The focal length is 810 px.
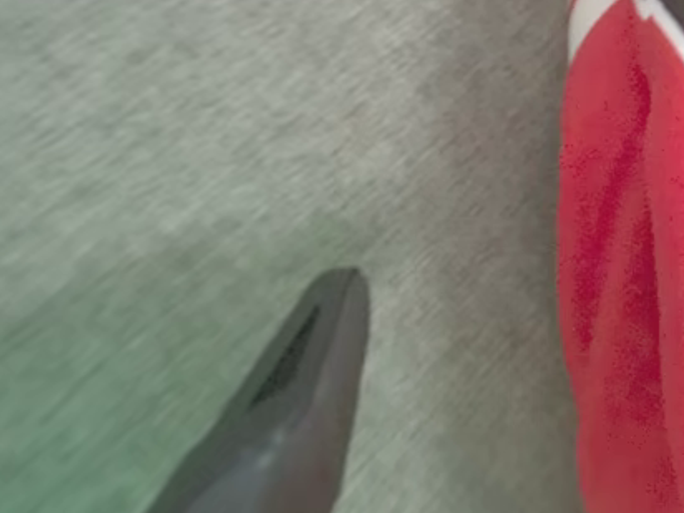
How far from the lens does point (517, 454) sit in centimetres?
15.3

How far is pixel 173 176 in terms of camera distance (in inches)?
4.99

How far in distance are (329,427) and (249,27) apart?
7.0 centimetres

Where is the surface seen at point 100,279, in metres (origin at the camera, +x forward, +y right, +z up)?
(0.122, -0.032, -0.003)

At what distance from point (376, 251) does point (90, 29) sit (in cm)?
5.4

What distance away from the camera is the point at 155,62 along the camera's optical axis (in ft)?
0.416

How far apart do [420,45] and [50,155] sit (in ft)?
0.207

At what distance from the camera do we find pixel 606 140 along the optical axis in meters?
0.126

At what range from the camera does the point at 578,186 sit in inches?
5.04

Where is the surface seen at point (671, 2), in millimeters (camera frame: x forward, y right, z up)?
(120, 51, 41)

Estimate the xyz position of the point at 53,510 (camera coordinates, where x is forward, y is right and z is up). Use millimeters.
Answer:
(119, -36, -33)

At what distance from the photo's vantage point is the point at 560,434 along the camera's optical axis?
15.7 cm

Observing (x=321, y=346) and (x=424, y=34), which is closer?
(x=321, y=346)

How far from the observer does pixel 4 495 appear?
0.116m

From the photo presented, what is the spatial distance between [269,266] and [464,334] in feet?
0.125

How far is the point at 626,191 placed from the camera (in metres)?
0.123

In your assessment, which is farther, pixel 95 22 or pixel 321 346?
pixel 95 22

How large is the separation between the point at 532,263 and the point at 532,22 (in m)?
0.049

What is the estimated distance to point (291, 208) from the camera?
0.440ft

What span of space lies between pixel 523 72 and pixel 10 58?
0.087 meters
